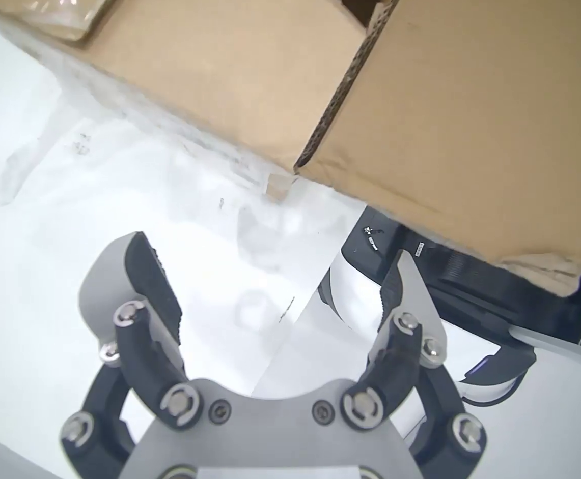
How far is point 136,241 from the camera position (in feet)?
0.309

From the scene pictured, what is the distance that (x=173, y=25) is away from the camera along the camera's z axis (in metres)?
0.111

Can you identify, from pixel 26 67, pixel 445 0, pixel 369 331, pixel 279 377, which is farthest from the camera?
pixel 279 377

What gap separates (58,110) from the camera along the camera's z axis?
241mm

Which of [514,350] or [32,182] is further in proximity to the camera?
[514,350]

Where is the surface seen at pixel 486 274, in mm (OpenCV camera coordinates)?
(494, 88, 622)

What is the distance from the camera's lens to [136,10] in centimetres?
10.8

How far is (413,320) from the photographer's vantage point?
0.086 m

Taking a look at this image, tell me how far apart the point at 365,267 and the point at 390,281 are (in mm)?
572

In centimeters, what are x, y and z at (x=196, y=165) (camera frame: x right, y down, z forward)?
(-10.6, -8.4, 26.8)

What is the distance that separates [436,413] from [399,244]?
67.4cm

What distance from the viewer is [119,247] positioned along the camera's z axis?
88mm

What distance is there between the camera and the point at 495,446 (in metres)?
1.114

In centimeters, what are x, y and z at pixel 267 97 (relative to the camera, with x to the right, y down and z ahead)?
(-1.2, -7.1, 12.1)

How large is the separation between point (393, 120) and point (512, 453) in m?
1.844

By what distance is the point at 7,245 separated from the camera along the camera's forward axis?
0.240m

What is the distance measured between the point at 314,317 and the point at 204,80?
90.3cm

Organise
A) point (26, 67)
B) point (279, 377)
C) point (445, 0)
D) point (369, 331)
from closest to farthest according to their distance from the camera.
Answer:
point (445, 0) → point (26, 67) → point (369, 331) → point (279, 377)

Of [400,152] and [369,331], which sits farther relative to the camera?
[369,331]

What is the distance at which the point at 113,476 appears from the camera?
5.2 cm

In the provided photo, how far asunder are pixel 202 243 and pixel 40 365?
0.252 meters

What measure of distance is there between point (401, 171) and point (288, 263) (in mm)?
191

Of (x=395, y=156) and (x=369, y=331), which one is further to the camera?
(x=369, y=331)
